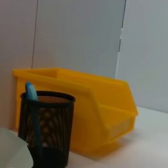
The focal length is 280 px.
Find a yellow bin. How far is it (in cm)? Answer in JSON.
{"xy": [98, 110], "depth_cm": 46.5}
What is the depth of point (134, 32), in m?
0.927
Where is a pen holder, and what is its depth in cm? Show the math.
Pixel: (46, 137)
Opposite edges: (18, 126), (71, 132)
Size in pixels = sqrt((71 - 18)^2 + (132 - 126)^2) = 53 px
Real size: about 7.9 cm
Distance from the camera = focal length * real size / size in pixels = 280 * 7.9 / 53 = 41.7 cm
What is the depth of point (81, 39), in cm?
74.0
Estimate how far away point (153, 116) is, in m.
0.838
